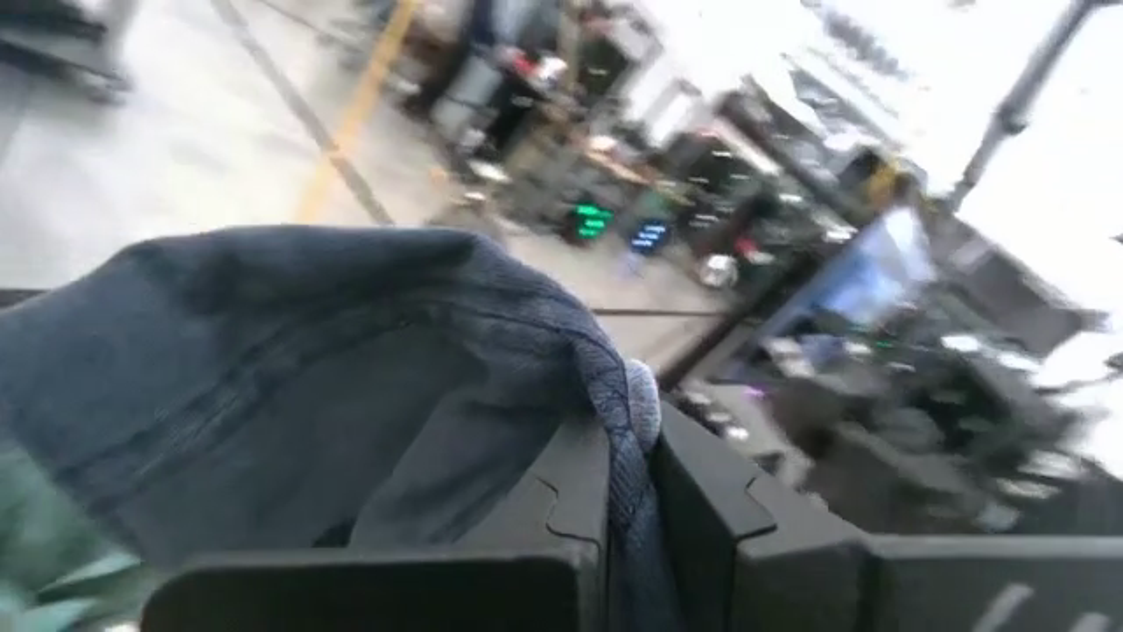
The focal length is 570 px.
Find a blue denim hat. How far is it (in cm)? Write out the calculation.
Pixel: (286, 378)
Edges: (332, 526), (372, 230)
Size in the image = √((372 − 332)² + (526 − 230)²) = 299 px
Physical size ≈ 7.6 cm
Depth = focal length × physical size / size in the image = 570 × 7.6 / 299 = 14.5 cm
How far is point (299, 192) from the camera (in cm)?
288.5
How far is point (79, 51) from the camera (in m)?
2.35
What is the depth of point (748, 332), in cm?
104.6
